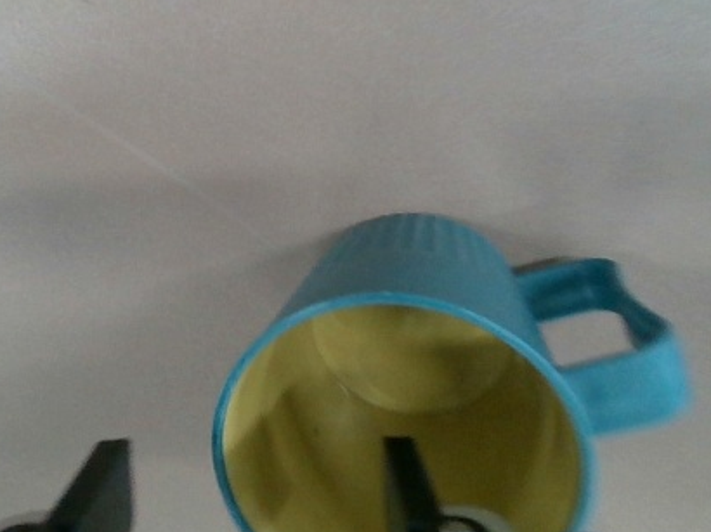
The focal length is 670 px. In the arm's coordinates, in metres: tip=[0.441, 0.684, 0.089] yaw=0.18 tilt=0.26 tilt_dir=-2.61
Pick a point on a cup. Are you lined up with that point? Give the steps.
Cup: pixel (410, 411)
Where the gripper would land: (261, 457)
Gap right in the image ≈ 0.032 m
Gap up in the image ≈ -0.019 m, after correcting for the viewing angle (in raw pixels, the point is above the landing spot)
Image right, in the arm's axes = (cos(yaw), sin(yaw)) = (cos(0.18), sin(0.18)) = (0.984, 0.179)
Image up, in the arm's axes = (-sin(yaw), cos(yaw)) = (-0.179, 0.984)
Move = gap right · image right + gap up · image up = 0.032 · (0.984, 0.179) + (-0.019) · (-0.179, 0.984) = (0.035, -0.013) m
New position = tip + move = (0.441, 0.684) + (0.035, -0.013) = (0.476, 0.671) m
Length of the move = √(0.035² + (-0.013)²) = 0.037 m
Lined up (within 0.02 m)? 0.037 ≥ 0.02, so no
